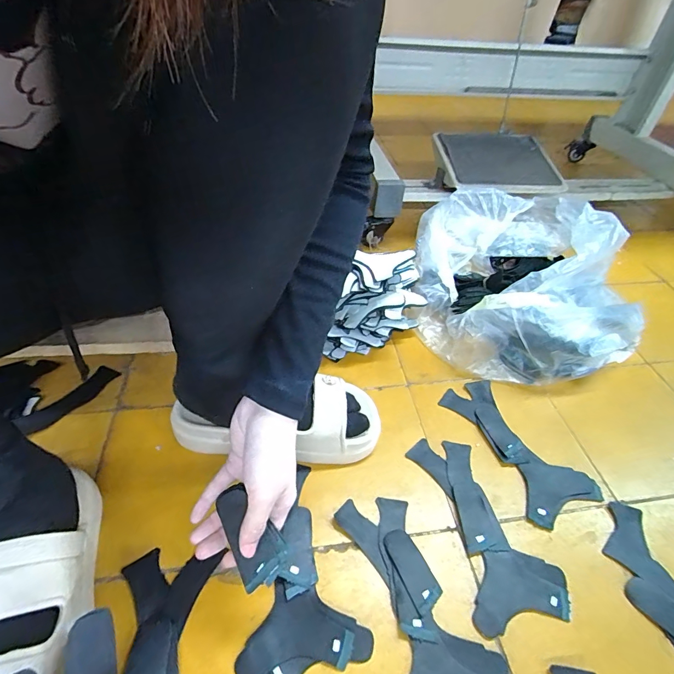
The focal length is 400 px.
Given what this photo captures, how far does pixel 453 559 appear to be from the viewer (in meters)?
0.408

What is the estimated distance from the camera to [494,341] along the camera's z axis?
0.574 metres

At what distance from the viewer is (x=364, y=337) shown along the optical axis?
0.587m

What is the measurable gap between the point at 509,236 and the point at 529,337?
26.2cm

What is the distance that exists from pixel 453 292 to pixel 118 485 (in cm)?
53.2

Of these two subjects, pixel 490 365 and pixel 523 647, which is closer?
pixel 523 647

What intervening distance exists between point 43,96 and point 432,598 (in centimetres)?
48.6

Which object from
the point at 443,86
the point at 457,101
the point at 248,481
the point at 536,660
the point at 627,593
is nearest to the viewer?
the point at 248,481

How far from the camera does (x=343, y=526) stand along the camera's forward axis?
42.6 centimetres

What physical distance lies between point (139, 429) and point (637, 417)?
25.96 inches

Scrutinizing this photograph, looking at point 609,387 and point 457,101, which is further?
point 457,101

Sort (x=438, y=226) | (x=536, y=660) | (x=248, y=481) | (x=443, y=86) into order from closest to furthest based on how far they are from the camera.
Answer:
(x=248, y=481), (x=536, y=660), (x=438, y=226), (x=443, y=86)

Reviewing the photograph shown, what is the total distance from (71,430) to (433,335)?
51.2 centimetres

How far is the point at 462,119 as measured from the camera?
1.242 metres

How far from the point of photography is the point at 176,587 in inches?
14.84

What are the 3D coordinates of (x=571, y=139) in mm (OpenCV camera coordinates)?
(675, -570, 1139)

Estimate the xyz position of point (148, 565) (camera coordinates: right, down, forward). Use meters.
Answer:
(-0.186, 0.225, 0.390)

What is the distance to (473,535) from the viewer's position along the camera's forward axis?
0.420 meters

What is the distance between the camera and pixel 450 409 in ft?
1.773

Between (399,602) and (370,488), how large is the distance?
0.375 ft

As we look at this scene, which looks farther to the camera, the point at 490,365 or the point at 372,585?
the point at 490,365

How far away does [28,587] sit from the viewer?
0.981 feet

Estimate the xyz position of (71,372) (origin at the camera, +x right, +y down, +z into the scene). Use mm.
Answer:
(-366, 49, 545)
